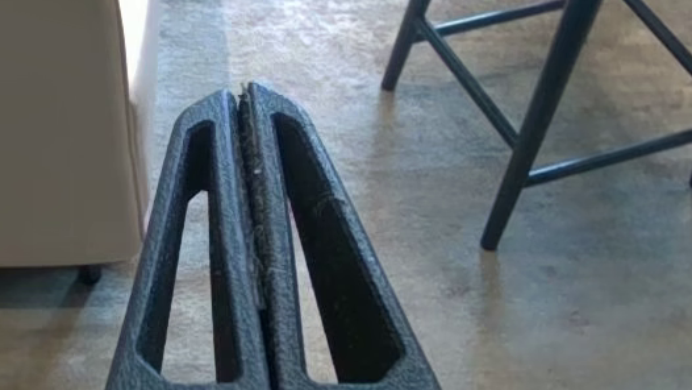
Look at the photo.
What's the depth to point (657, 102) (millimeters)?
1625 millimeters
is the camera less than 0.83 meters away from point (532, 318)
Nope
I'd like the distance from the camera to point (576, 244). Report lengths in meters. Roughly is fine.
1.41 meters
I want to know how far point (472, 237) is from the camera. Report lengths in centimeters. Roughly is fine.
140 centimeters
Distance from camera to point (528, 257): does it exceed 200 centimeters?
Nope
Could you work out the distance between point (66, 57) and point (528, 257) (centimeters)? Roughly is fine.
83 centimeters
